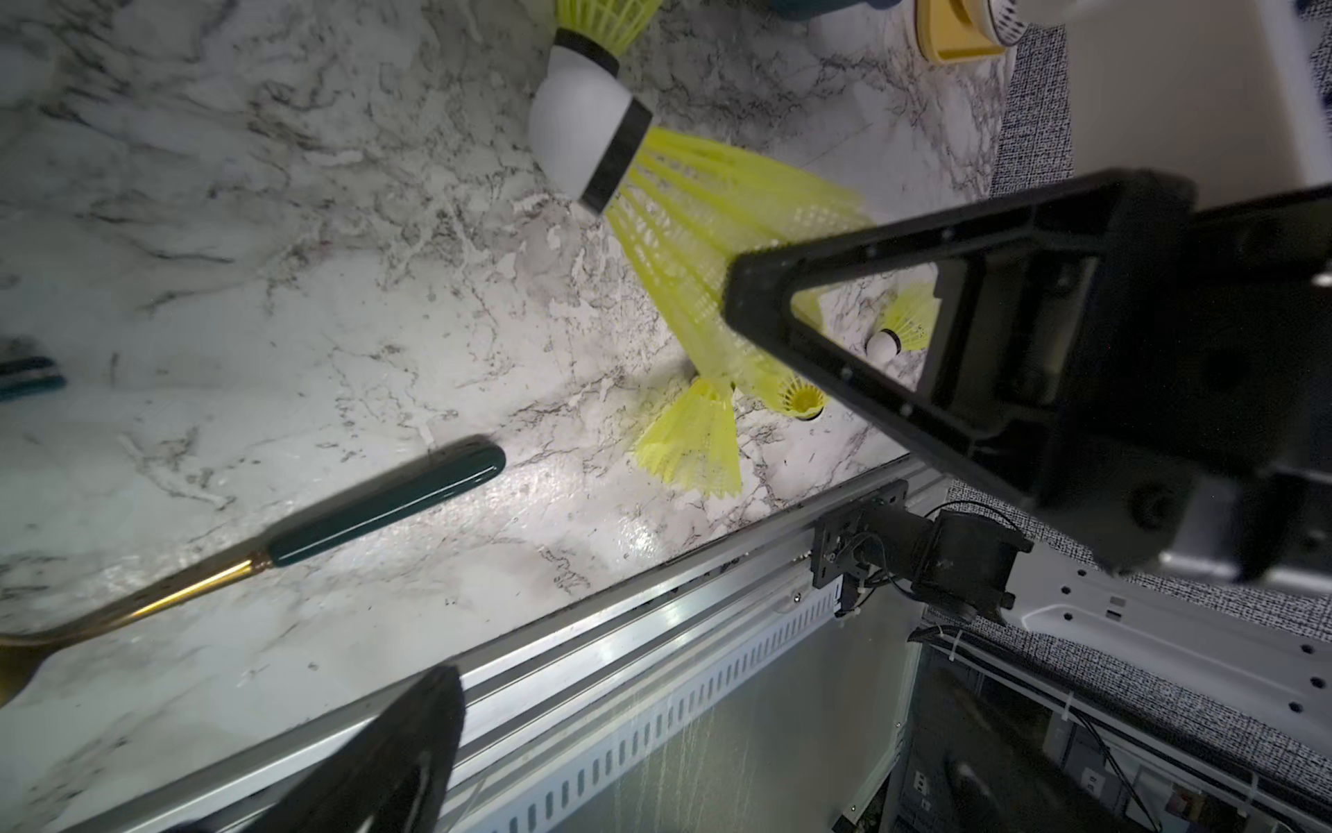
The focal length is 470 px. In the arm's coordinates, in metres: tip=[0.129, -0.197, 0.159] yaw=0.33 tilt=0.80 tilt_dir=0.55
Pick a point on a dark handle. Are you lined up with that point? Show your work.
Dark handle: at (479, 464)
Going straight down, the gripper lands at: (438, 482)
Error right in the picture ≈ 0.016 m
Error up in the picture ≈ 0.003 m
Picture right, in the arm's axes = (cos(yaw), sin(yaw)) = (cos(0.33), sin(0.33)) = (0.946, 0.324)
Picture up, in the arm's axes = (-sin(yaw), cos(yaw)) = (-0.324, 0.946)
Move = error right · picture right + error up · picture up = 0.016 · (0.946, 0.324) + 0.003 · (-0.324, 0.946) = (0.014, 0.008) m
Target = tip + move = (0.129, -0.197) + (0.014, 0.008) = (0.143, -0.189) m
Distance to move = √(0.014² + 0.008²) = 0.016 m
Lined up (within 0.02 m)? 0.016 < 0.02, so yes
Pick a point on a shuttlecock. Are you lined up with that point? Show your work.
Shuttlecock: at (687, 449)
Going straight down, the gripper lands at: (438, 482)
Error right in the picture ≈ 0.103 m
Error up in the picture ≈ -0.005 m, after correcting for the viewing angle (in raw pixels, the point is above the landing spot)
Picture right, in the arm's axes = (cos(yaw), sin(yaw)) = (cos(0.33), sin(0.33)) = (0.946, 0.324)
Picture up, in the arm's axes = (-sin(yaw), cos(yaw)) = (-0.324, 0.946)
Move = error right · picture right + error up · picture up = 0.103 · (0.946, 0.324) + (-0.005) · (-0.324, 0.946) = (0.099, 0.029) m
Target = tip + move = (0.129, -0.197) + (0.099, 0.029) = (0.228, -0.168) m
Distance to move = √(0.099² + 0.029²) = 0.103 m
Lined up (within 0.02 m)? 0.103 ≥ 0.02, so no
